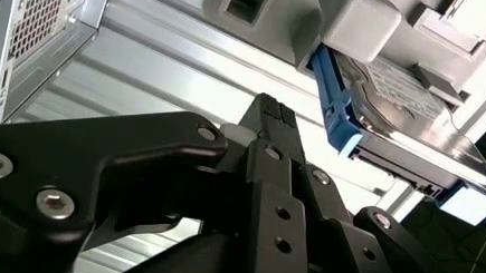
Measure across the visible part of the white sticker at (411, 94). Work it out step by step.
Real size ≈ 5.9 cm
Edges: (366, 67), (441, 112)
Apparent size = √((441 - 366)² + (112 - 67)²) = 87 px
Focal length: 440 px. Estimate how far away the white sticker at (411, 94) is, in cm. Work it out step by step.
Distance = focal length · real size / apparent size = 440 · 5.9 / 87 = 29.8 cm
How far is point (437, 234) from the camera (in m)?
1.543
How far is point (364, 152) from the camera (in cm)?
22.9
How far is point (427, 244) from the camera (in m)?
1.571
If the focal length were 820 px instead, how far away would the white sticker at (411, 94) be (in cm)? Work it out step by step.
Distance = focal length · real size / apparent size = 820 · 5.9 / 87 = 55.6 cm
